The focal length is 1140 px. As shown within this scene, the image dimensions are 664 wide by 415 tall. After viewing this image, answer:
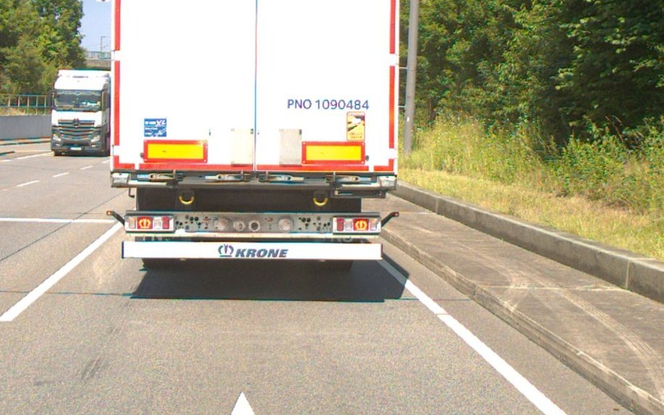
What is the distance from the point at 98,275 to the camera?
11.9 m

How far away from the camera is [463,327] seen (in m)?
9.39

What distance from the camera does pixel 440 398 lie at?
22.4 ft

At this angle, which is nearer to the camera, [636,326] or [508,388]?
[508,388]

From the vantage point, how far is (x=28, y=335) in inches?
336

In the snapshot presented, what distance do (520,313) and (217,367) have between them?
311 cm

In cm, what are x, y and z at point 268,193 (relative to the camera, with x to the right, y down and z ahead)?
(-67, -14, 1199)

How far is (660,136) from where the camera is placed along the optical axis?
16.4m

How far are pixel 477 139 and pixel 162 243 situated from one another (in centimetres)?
1845

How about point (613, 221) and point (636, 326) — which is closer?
point (636, 326)

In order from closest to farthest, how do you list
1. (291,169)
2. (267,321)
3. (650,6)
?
1. (267,321)
2. (291,169)
3. (650,6)

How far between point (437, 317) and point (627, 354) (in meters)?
2.49

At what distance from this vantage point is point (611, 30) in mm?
18898

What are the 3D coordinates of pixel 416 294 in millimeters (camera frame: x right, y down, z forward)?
(798, 785, 10972)

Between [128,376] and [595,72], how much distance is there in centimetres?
1472

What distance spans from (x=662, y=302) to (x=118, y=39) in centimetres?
524

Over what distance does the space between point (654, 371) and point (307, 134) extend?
421 cm

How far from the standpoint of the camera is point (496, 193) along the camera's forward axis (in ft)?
70.0

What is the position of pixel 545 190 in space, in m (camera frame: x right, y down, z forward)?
(3.77, -0.29, 20.32)

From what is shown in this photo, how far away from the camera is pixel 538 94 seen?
23626mm

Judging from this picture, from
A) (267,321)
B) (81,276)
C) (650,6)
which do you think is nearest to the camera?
(267,321)

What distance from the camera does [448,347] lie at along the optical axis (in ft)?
27.2

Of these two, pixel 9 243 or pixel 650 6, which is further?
pixel 650 6
